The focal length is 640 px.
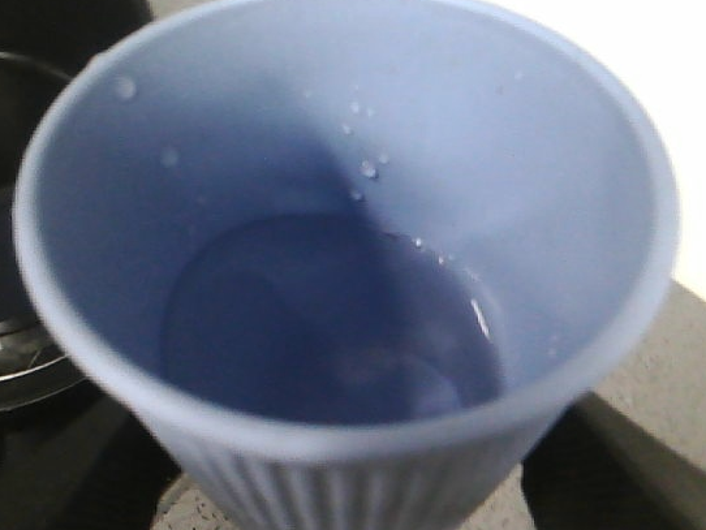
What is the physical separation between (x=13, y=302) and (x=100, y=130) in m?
0.175

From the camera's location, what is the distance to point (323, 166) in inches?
5.19

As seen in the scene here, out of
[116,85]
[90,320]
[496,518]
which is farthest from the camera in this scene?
[496,518]

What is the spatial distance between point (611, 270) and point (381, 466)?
0.148ft

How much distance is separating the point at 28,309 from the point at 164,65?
182 millimetres

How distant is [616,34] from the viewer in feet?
1.187

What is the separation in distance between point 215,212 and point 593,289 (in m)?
0.070

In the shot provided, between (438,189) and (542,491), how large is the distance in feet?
0.192

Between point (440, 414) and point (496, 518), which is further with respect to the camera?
point (496, 518)

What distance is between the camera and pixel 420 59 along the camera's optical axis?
0.372 ft

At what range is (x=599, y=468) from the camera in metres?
0.087

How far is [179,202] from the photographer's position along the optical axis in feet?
0.371

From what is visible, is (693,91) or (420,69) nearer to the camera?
(420,69)

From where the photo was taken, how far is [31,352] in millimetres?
291

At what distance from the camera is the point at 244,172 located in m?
0.124

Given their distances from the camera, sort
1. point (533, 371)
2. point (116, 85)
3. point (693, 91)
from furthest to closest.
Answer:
1. point (693, 91)
2. point (533, 371)
3. point (116, 85)

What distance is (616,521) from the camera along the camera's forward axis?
8.3 centimetres

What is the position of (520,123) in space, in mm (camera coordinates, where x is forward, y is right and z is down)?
(108, 29, -24)

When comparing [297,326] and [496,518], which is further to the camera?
[496,518]

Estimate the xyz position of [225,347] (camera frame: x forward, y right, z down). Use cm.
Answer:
(13.4, -2.7, 1.7)

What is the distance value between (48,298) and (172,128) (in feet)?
0.152

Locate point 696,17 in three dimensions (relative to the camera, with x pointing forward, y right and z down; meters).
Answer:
(0.334, 0.181, -0.131)

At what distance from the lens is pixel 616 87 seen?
0.090 meters
